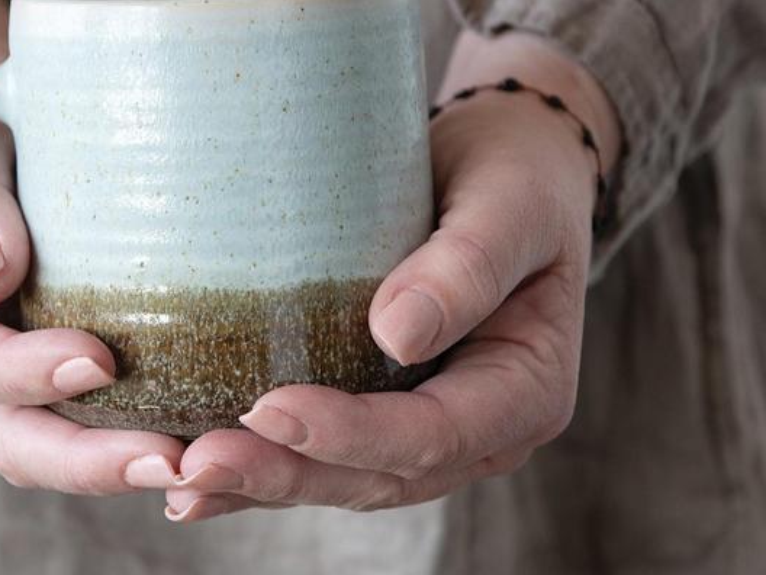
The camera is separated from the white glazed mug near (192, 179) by 16.4in.
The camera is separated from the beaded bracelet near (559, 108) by 19.7in.
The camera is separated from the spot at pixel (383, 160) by 16.8in.
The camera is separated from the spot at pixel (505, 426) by 17.4in.
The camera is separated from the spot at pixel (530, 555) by 25.3in.
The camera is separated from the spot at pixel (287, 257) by 16.6in.
